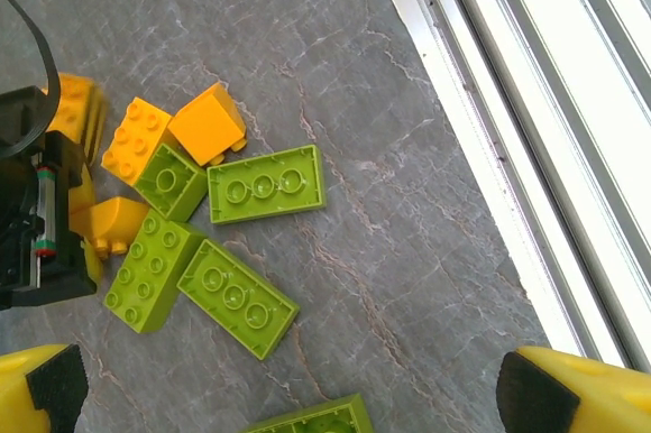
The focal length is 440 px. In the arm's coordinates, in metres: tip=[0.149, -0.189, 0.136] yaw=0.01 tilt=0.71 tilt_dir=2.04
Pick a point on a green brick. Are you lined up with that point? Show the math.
Green brick: at (226, 288)
Going straight down, the gripper lands at: (390, 317)
Error right in the image ≈ -0.083 m
Error up in the image ≈ 0.014 m
Image right, in the arm's axes = (cos(yaw), sin(yaw)) = (cos(0.01), sin(0.01)) = (1.000, 0.010)
Image up, in the arm's axes = (-sin(yaw), cos(yaw)) = (-0.010, 1.000)
Move = error right * image right + error up * image up = -0.083 * (1.000, 0.010) + 0.014 * (-0.010, 1.000) = (-0.083, 0.013) m
Goal = tip + move = (0.149, -0.189) + (-0.083, 0.013) = (0.066, -0.176) m
Length of the move = sqrt((-0.083)^2 + 0.013^2) = 0.084 m
Lined up (within 0.02 m)? 0.084 >= 0.02, so no
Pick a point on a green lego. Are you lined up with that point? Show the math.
Green lego: at (143, 292)
Going straight down, the gripper lands at: (390, 317)
Error right in the image ≈ -0.131 m
Error up in the image ≈ 0.012 m
Image right, in the arm's axes = (cos(yaw), sin(yaw)) = (cos(0.01), sin(0.01)) = (1.000, 0.010)
Image up, in the arm's axes = (-sin(yaw), cos(yaw)) = (-0.010, 1.000)
Move = error right * image right + error up * image up = -0.131 * (1.000, 0.010) + 0.012 * (-0.010, 1.000) = (-0.131, 0.011) m
Goal = tip + move = (0.149, -0.189) + (-0.131, 0.011) = (0.018, -0.178) m
Length of the move = sqrt((-0.131)^2 + 0.011^2) = 0.131 m
Lined up (within 0.02 m)? 0.131 >= 0.02, so no
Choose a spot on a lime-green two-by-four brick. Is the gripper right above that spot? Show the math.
Lime-green two-by-four brick: at (173, 184)
Going straight down, the gripper lands at: (390, 317)
Error right in the image ≈ -0.111 m
Error up in the image ≈ 0.070 m
Image right, in the arm's axes = (cos(yaw), sin(yaw)) = (cos(0.01), sin(0.01)) = (1.000, 0.010)
Image up, in the arm's axes = (-sin(yaw), cos(yaw)) = (-0.010, 1.000)
Move = error right * image right + error up * image up = -0.111 * (1.000, 0.010) + 0.070 * (-0.010, 1.000) = (-0.112, 0.069) m
Goal = tip + move = (0.149, -0.189) + (-0.112, 0.069) = (0.037, -0.120) m
Length of the move = sqrt((-0.112)^2 + 0.069^2) = 0.132 m
Lined up (within 0.02 m)? 0.132 >= 0.02, so no
